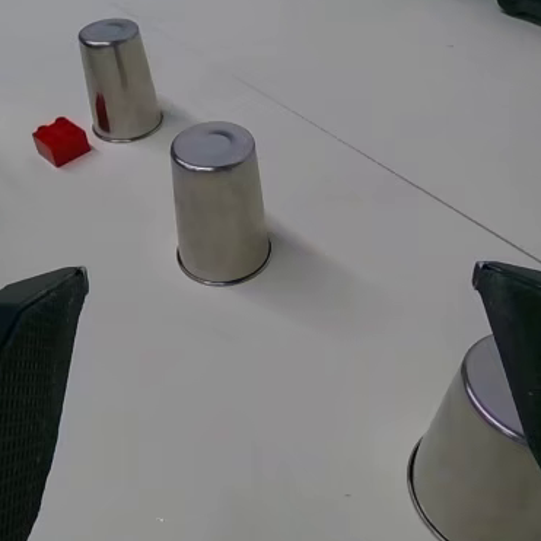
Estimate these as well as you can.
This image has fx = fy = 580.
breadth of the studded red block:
3.6 cm
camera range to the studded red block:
40.5 cm
